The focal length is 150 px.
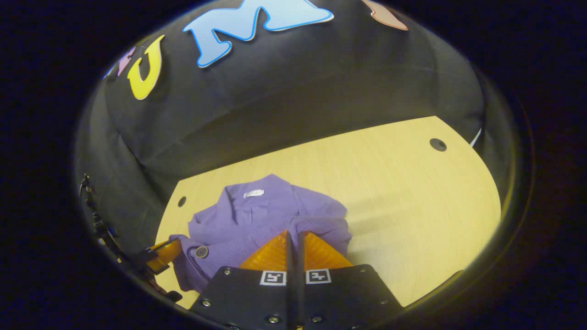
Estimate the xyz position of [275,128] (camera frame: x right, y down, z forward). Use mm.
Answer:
(-51, -125, 389)

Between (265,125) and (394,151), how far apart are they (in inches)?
13.49

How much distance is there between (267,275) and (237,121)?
401 mm

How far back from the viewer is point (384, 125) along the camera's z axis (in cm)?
37.6

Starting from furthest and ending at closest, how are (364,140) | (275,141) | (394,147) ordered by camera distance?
1. (275,141)
2. (364,140)
3. (394,147)

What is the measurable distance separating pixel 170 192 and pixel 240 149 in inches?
30.56

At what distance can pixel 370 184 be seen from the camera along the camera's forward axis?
264 millimetres

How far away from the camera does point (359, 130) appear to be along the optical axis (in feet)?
1.301

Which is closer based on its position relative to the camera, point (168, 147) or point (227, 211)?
point (227, 211)

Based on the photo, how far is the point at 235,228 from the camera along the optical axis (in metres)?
0.276

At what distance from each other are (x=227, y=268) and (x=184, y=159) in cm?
60.8

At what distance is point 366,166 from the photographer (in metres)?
0.299

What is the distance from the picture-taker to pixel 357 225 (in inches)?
8.48

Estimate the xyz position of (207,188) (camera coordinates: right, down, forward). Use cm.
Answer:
(-29.5, 7.7, 43.7)

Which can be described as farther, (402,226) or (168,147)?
(168,147)

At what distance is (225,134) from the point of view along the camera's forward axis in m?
0.403

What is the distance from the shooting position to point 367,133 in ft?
1.240

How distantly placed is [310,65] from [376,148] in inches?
10.75

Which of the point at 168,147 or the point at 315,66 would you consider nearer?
the point at 315,66

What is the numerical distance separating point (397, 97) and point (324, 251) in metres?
0.443

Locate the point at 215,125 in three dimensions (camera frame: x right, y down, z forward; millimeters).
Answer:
(-234, -144, 376)

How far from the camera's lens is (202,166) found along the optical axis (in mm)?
515

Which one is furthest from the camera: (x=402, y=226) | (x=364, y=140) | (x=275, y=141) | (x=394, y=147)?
(x=275, y=141)
